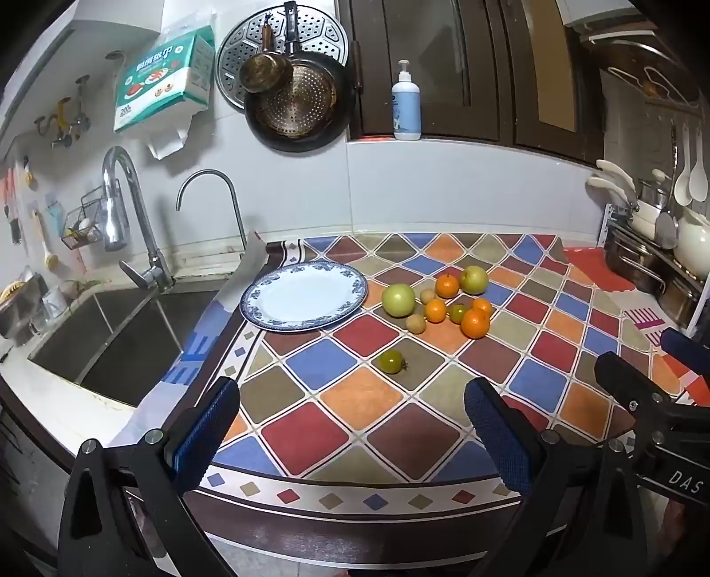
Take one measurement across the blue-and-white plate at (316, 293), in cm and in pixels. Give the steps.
Real span ≈ 21.8 cm
Opposite edges: (240, 307), (367, 286)
Apparent span = √((367 − 240)² + (307 − 286)²) = 129 px
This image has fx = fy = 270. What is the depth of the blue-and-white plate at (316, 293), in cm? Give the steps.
Depth = focal length × real span ÷ apparent span = 270 × 21.8 ÷ 129 = 45.6 cm
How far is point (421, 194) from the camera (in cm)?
55.1
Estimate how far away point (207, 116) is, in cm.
45.2
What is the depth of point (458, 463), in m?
0.206
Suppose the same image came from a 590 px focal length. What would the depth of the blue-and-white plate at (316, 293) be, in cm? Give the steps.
Depth = focal length × real span ÷ apparent span = 590 × 21.8 ÷ 129 = 99.7 cm
